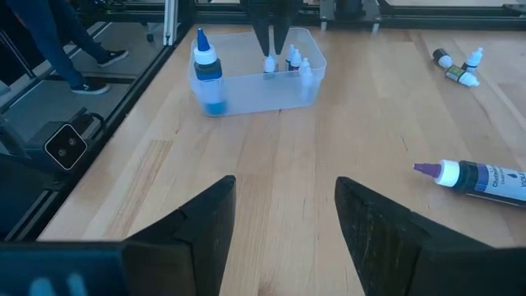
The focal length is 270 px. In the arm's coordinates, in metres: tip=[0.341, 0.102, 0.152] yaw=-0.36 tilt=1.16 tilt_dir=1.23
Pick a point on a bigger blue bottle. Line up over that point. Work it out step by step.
Bigger blue bottle: at (205, 70)
Where the gripper would land: below the picture
Offset right in the picture ~ -0.085 m
Offset up in the picture ~ 0.243 m
Picture right, in the arm's axes = (cos(yaw), sin(yaw)) = (cos(-0.36), sin(-0.36)) = (0.936, -0.352)
Picture up, in the arm's axes = (-sin(yaw), cos(yaw)) = (0.352, 0.936)
Move = offset right * picture right + offset up * picture up = -0.085 * (0.936, -0.352) + 0.243 * (0.352, 0.936) = (0.006, 0.257) m
New position = tip + move = (0.341, 0.102) + (0.006, 0.257) = (0.347, 0.359) m
Length of the move = sqrt(0.006**2 + 0.257**2) = 0.257 m
Already lined up (within 0.02 m)? 0.257 >= 0.02, so no
